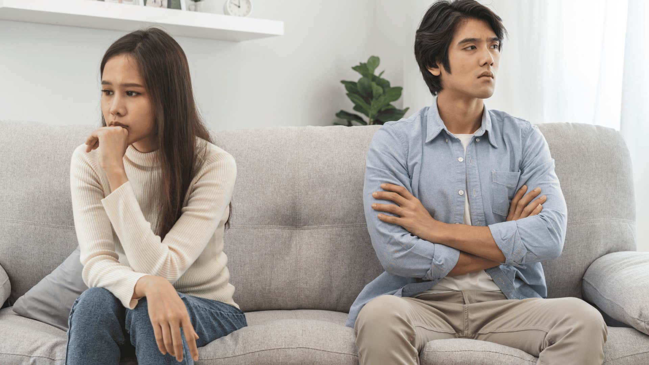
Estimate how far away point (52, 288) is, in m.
1.678
